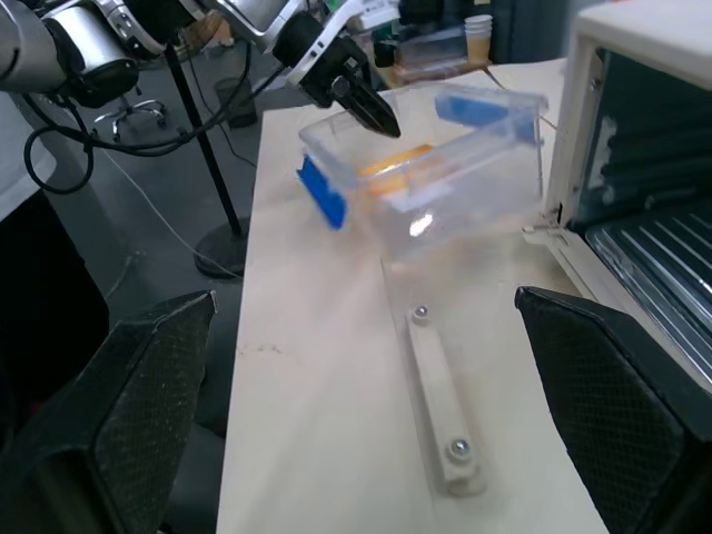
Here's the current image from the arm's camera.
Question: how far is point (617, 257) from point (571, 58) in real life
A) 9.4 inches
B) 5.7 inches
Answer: B)

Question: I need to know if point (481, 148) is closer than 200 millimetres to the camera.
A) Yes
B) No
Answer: B)

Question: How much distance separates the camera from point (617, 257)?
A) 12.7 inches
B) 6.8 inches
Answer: A)

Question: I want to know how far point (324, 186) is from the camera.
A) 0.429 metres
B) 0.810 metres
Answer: A)

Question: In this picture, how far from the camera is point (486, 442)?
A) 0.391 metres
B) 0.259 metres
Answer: B)

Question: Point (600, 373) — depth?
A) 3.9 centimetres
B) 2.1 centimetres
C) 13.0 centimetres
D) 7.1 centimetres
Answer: D)

